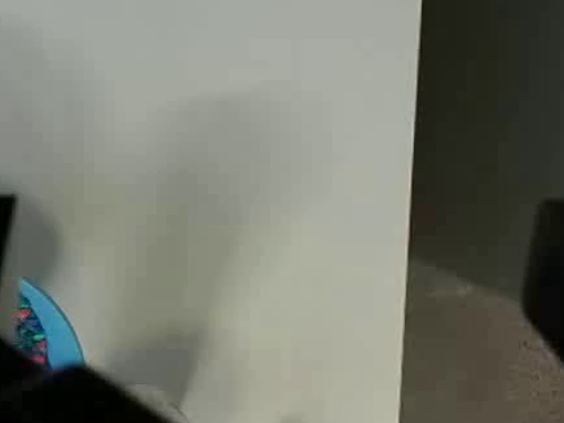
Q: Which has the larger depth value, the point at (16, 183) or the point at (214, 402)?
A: point at (214, 402)
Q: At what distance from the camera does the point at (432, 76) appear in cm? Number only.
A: 86.0
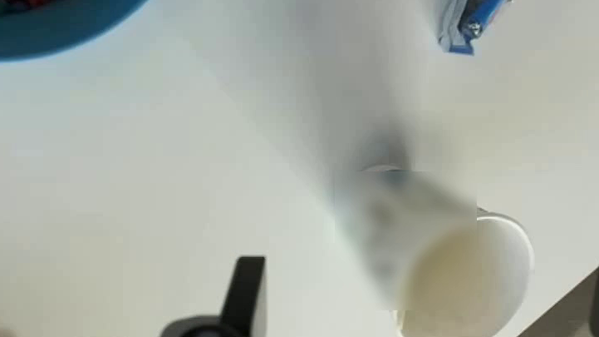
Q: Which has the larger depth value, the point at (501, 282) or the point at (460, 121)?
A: point at (460, 121)
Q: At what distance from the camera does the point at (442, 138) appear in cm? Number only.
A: 43.0
